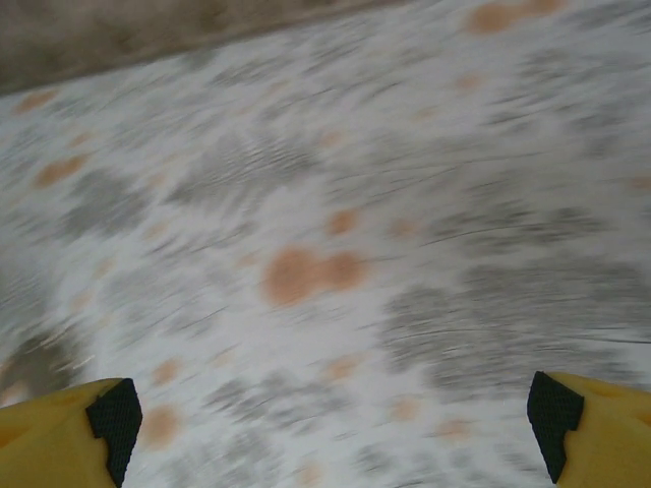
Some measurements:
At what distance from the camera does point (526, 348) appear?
The z-distance from the camera to point (526, 348) is 222mm.
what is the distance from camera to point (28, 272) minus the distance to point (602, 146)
The depth of point (28, 272) exceeds that of point (602, 146) by 156mm.
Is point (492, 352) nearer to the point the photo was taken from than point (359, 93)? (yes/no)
Yes.
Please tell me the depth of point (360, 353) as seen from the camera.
The estimated depth of point (360, 353) from the camera is 254mm.
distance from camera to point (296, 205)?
The range from the camera to point (296, 205) is 319mm.
